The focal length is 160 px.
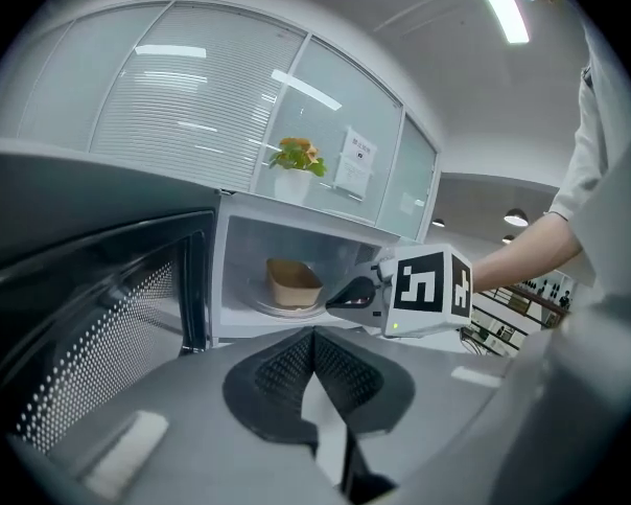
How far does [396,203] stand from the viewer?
148.1 cm

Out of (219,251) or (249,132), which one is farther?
(249,132)

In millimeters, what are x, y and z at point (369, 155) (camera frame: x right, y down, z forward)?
(441, -790, 1124)

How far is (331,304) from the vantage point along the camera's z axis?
251mm

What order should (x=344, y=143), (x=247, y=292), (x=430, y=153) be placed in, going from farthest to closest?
(x=430, y=153)
(x=344, y=143)
(x=247, y=292)

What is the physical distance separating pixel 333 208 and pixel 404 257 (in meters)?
1.045

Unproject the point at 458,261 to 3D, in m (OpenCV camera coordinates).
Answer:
(0.128, 0.009, 0.114)

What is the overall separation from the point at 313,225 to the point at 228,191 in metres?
0.125

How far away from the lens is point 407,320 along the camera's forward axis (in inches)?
4.91

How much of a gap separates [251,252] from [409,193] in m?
1.772

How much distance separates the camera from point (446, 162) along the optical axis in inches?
65.79

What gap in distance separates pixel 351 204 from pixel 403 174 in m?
0.796

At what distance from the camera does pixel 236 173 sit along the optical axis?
0.769 meters

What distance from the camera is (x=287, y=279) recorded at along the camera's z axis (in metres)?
0.425

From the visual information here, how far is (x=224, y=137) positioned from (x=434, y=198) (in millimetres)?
2384

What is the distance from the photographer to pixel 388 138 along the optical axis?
1163mm

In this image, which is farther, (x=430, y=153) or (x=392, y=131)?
(x=430, y=153)

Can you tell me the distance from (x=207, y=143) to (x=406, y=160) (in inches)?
69.21

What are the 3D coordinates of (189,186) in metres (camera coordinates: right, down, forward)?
(-0.082, -0.043, 0.082)

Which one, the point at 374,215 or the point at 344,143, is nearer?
the point at 344,143

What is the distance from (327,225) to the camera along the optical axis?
0.242 meters

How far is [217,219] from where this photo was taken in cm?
16.4

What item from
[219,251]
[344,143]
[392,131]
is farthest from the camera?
[392,131]
